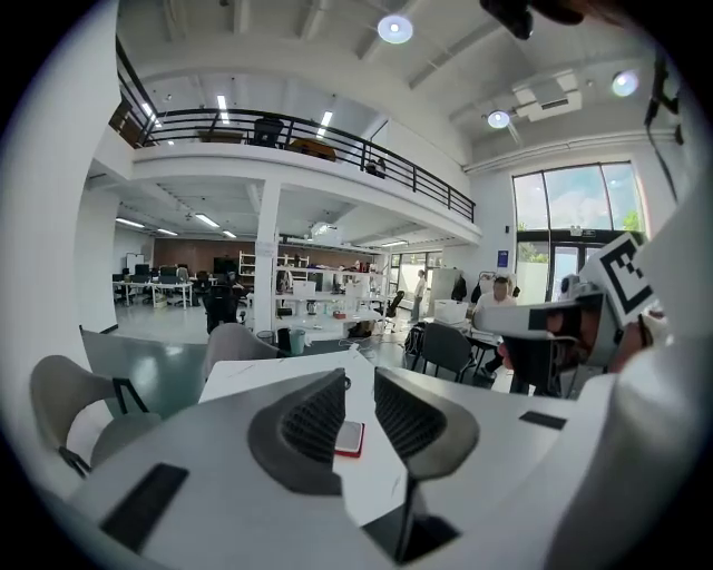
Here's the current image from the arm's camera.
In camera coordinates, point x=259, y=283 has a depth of 2.06 meters.
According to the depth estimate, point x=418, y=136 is 3.28 meters from the camera.
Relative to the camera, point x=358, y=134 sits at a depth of 4.12 meters.
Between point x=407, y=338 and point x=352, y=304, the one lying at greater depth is point x=352, y=304.
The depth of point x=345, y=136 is 2.46 meters.
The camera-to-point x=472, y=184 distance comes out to 4.24 meters.
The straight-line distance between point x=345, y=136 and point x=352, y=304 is 3.40 meters.
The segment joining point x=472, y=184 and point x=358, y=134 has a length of 3.94 meters.
